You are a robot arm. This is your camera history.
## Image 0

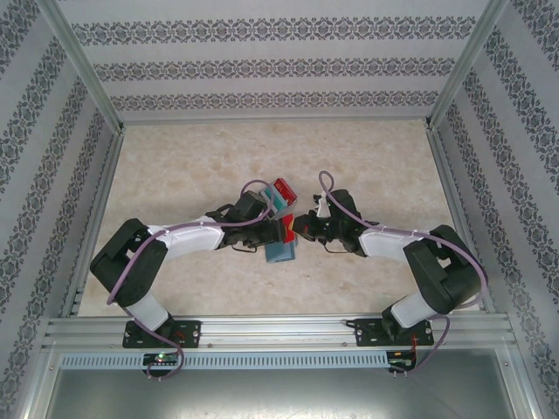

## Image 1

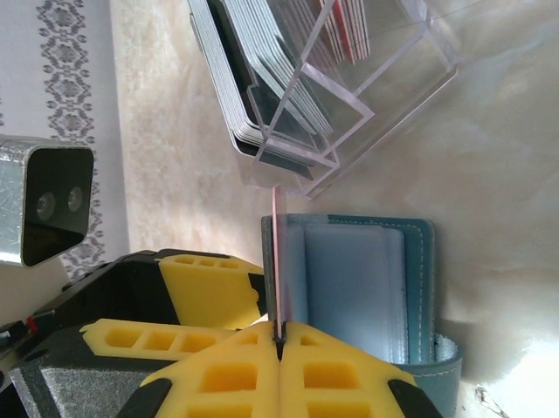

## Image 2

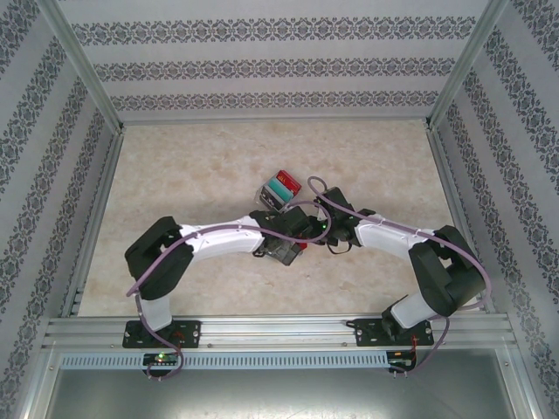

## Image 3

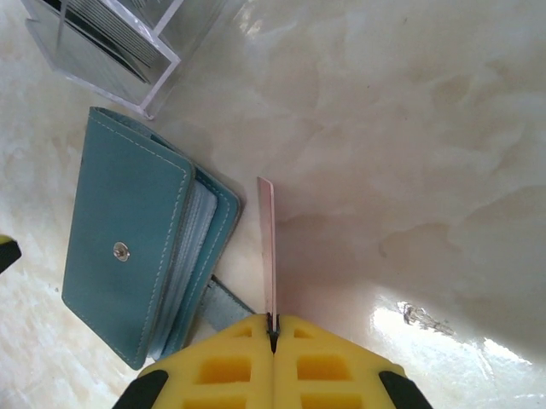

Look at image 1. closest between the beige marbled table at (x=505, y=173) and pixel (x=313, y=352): pixel (x=313, y=352)
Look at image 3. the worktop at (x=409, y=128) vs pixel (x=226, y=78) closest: worktop at (x=409, y=128)
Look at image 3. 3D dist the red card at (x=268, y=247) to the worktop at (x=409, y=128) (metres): 0.06
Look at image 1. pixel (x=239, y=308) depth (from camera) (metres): 0.17
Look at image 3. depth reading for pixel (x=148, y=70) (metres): 0.15
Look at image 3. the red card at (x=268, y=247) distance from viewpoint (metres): 0.13
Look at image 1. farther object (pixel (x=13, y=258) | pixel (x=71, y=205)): pixel (x=71, y=205)
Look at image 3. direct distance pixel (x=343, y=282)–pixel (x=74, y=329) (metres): 0.20
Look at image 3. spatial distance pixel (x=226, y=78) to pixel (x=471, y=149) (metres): 0.09
